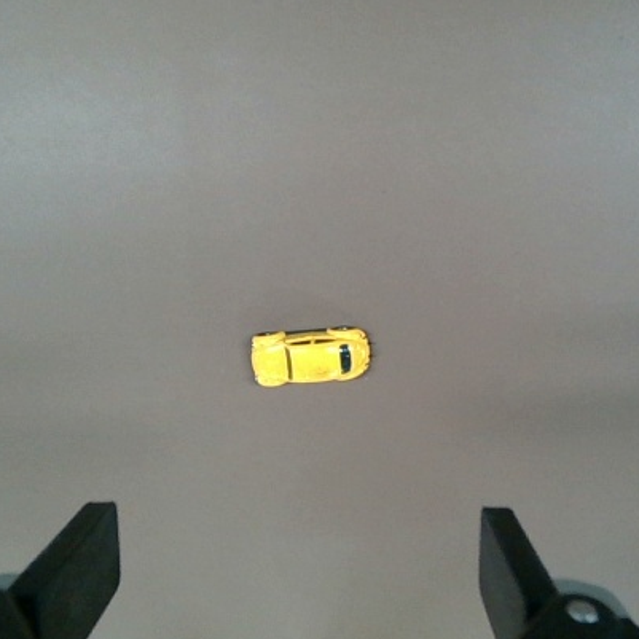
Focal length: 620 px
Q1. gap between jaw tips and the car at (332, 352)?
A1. The fingertips are 15 in from the car at (332, 352).

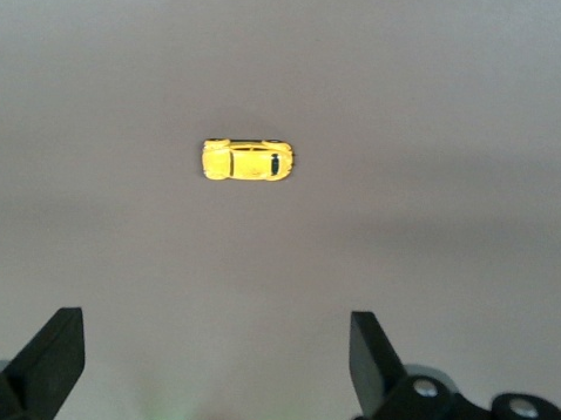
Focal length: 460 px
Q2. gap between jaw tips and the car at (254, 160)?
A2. The fingertips are 14 in from the car at (254, 160).

